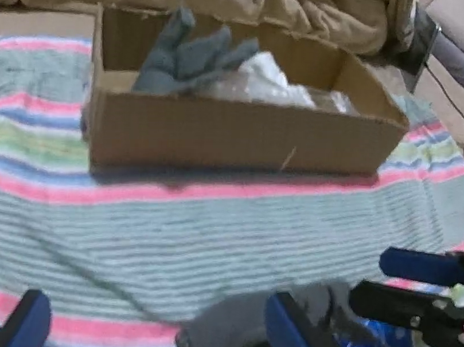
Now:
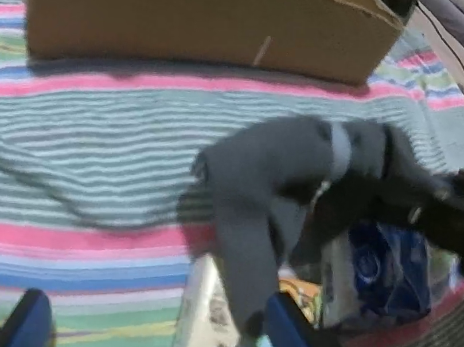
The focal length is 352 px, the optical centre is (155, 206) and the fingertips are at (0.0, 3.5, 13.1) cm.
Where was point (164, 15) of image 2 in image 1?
[209, 137]
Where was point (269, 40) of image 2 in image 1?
[295, 150]
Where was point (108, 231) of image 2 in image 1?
[168, 324]
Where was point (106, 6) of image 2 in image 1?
[162, 131]
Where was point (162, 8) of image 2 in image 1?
[208, 133]
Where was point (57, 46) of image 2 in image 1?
[115, 157]
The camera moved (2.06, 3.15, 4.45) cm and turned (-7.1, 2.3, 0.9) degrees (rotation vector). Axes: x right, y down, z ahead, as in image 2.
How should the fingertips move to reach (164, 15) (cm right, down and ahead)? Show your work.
In image 1: (209, 137)
Lens distortion: too large to triangulate
Estimated depth ~ 17.1 cm
Right of the camera ~ 0.5 cm
Down from the camera ~ -10.4 cm
From the fingertips = (right, down, depth) - fingertips = (0.5, -10.4, 17.1) - (0.0, 3.5, 13.1) = (0.5, -13.9, 4.0) cm
Between the fingers? no
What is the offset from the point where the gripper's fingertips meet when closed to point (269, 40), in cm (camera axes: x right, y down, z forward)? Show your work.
In image 1: (295, 150)
Lens distortion: too large to triangulate
Estimated depth ~ 19.4 cm
Right of the camera ~ 7.1 cm
Down from the camera ~ -10.4 cm
From the fingertips = (right, down, depth) - fingertips = (7.1, -10.4, 19.4) - (0.0, 3.5, 13.1) = (7.1, -13.9, 6.3) cm
Between the fingers? no
